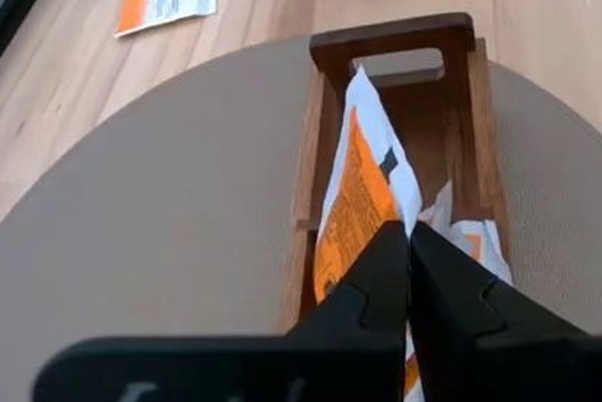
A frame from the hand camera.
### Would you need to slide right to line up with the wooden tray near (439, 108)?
yes

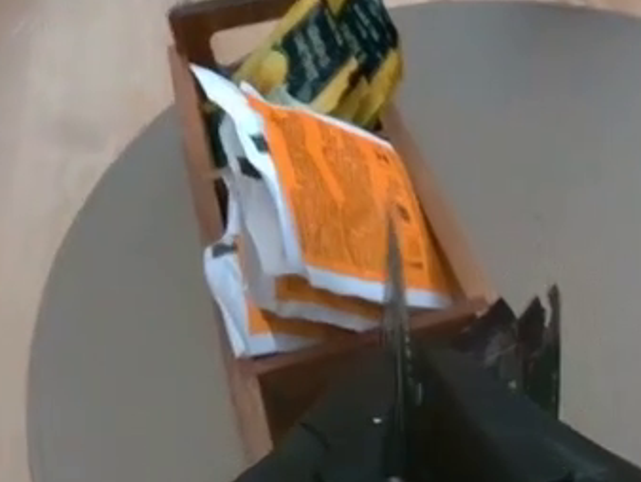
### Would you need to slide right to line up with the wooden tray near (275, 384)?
no

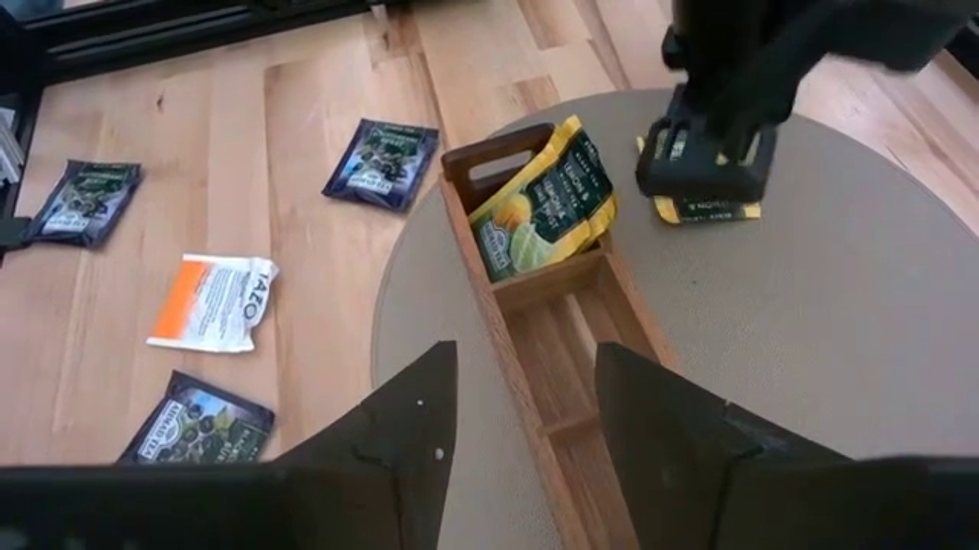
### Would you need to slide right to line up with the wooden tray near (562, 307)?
yes

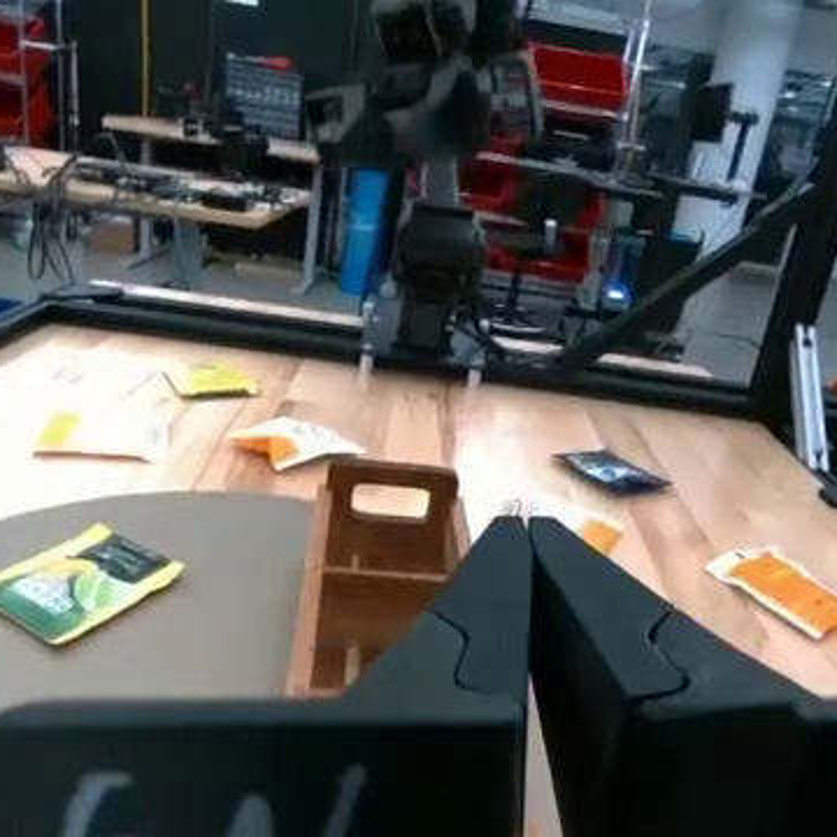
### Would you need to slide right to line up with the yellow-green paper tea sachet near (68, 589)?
no

